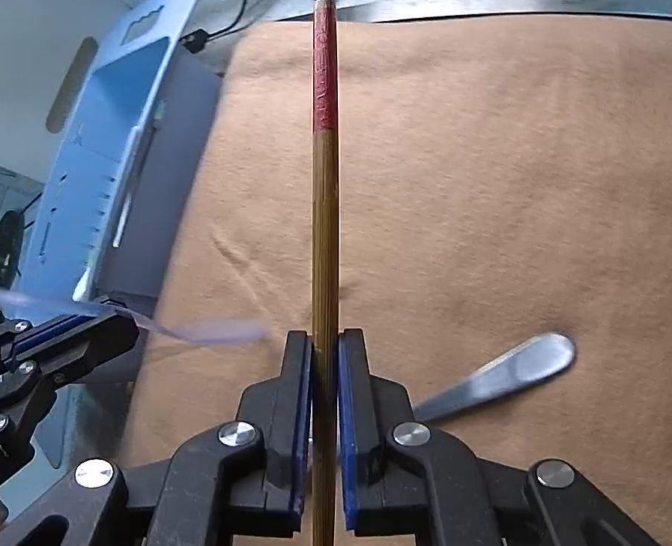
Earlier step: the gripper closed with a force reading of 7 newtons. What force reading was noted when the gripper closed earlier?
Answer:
7 newtons
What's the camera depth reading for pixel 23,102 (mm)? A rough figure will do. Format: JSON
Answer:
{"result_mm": 472}
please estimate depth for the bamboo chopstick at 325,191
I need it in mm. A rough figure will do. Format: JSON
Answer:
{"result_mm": 120}
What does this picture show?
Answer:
A black robotic gripper holds a thin brown stick with a red end above a tan cloth, with a metal utensil handle lying on the cloth, a blue plastic container to the left and part of another robot arm at the left edge.
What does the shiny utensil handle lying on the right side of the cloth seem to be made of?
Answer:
It seems to be made of metal.
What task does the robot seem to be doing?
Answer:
It seems to be picking up utensils from a cloth-covered table, perhaps to put them away.
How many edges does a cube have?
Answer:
12 edges
